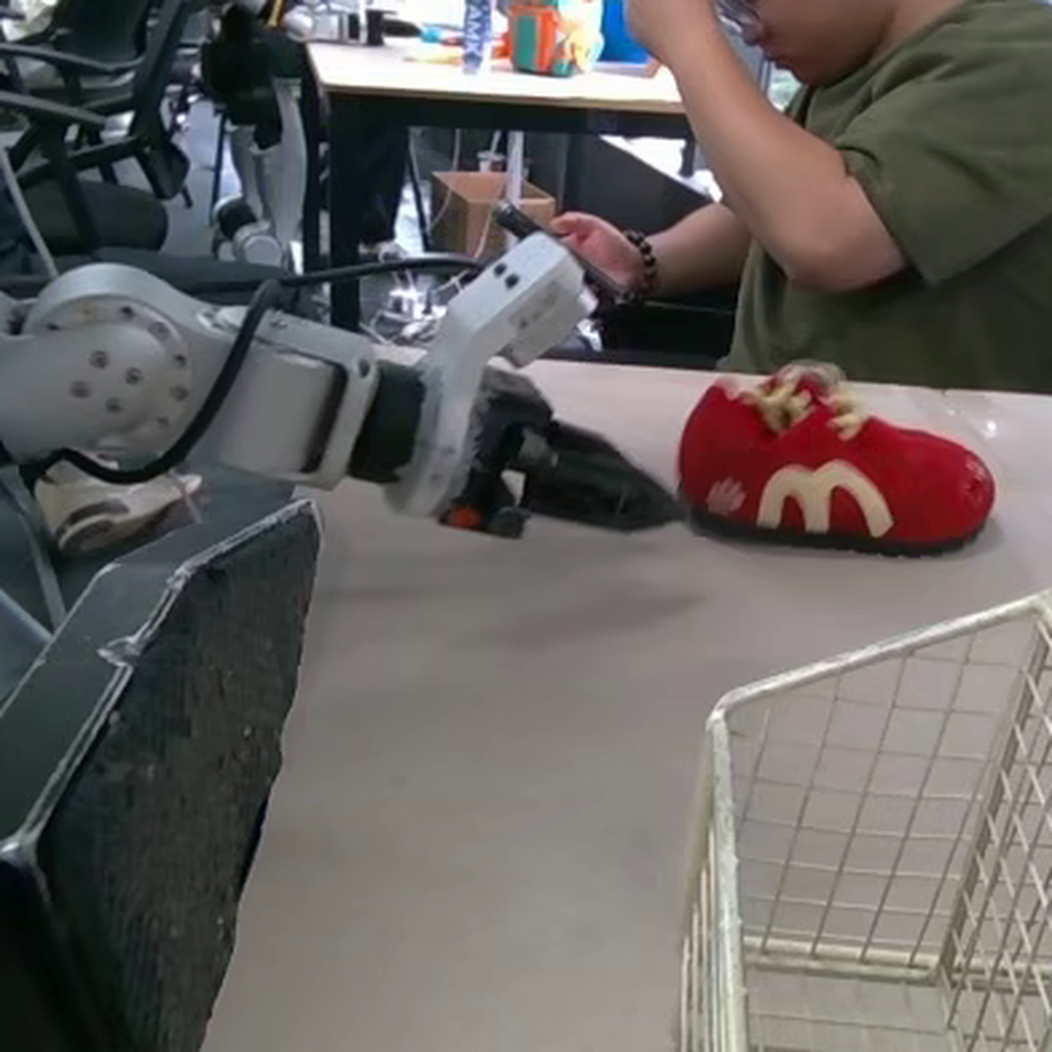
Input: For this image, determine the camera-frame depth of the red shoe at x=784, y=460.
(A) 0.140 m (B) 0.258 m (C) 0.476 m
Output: (C) 0.476 m
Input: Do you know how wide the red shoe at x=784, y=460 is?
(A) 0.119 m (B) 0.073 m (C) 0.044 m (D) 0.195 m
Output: (B) 0.073 m
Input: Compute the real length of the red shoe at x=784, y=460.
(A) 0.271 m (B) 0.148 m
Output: (B) 0.148 m
